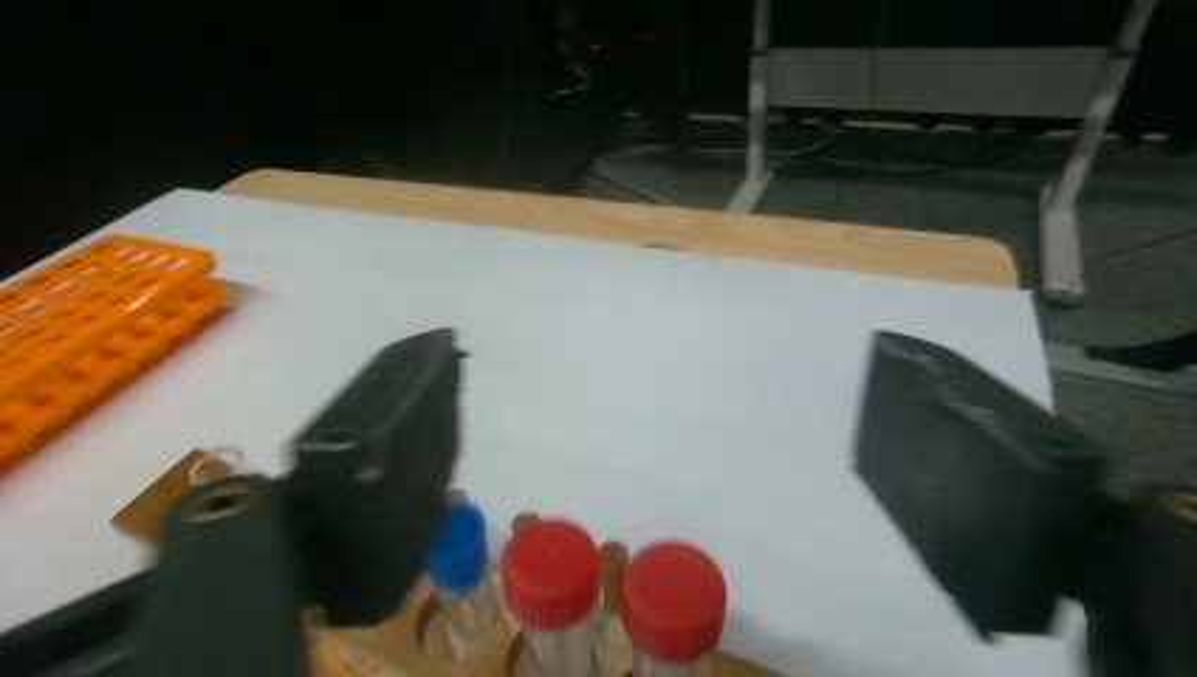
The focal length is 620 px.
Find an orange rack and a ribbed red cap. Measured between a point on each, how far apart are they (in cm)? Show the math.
Orange rack: at (105, 308), depth: about 39.7 cm
Ribbed red cap: at (676, 588), depth: about 10.9 cm
Gap in the image plane: about 34.0 cm
Depth gap = 39.7 - 10.9 = 28.8 cm
Straight-line distance = sqrt(gap in the image plane^2 + depth gap^2) = sqrt(34.0^2 + 28.8^2) = 44.6 cm
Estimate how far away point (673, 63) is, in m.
1.665
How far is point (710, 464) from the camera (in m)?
0.303
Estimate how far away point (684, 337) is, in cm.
37.9
